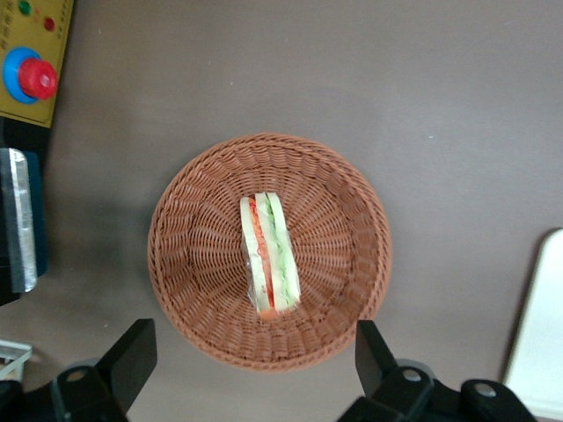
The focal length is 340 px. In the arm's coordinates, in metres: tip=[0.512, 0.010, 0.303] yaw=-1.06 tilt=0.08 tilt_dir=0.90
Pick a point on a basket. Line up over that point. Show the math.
Basket: pixel (189, 264)
Spot straight below the gripper: (277, 245)
Error right in the image ≈ -0.124 m
Error up in the image ≈ -0.038 m
Image right, in the arm's axes = (cos(yaw), sin(yaw)) = (cos(-1.06), sin(-1.06)) = (0.489, -0.872)
Image up, in the arm's axes = (-sin(yaw), cos(yaw)) = (0.872, 0.489)
Move = error right × image right + error up × image up = -0.124 × (0.489, -0.872) + (-0.038) × (0.872, 0.489) = (-0.094, 0.090) m
New position = tip + move = (0.512, 0.010) + (-0.094, 0.090) = (0.418, 0.100) m
Length of the move = √((-0.094)² + 0.090²) = 0.130 m
Lined up before the move (within 0.02 m)? 0.130 ≥ 0.02, so no
